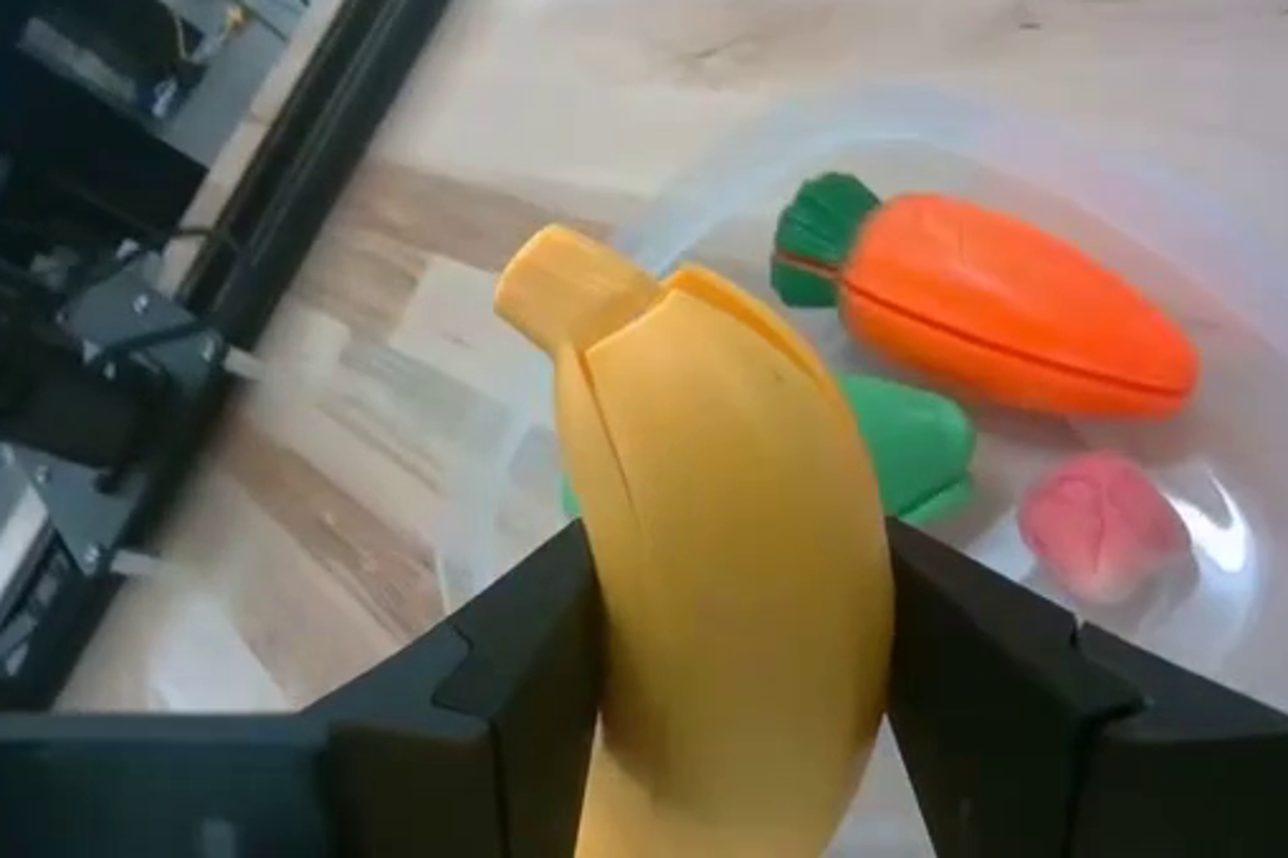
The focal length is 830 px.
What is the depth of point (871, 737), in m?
0.087
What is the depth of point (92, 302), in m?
0.458
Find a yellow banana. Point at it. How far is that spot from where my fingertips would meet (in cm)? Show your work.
Where the fingertips would meet: at (740, 548), depth ≈ 10.9 cm
Yellow banana: at (719, 517), depth ≈ 7.6 cm
Ahead = object depth - fingertip depth = 7.6 - 10.9 = -3.3 cm
Right of the fingertips ≈ -0.5 cm
Down from the fingertips ≈ -0.8 cm
Distance = √(ahead² + right² + down²) = √((-3.3)² + (-0.5)² + (-0.8)²) = 3.4 cm
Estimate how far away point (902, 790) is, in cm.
17.3
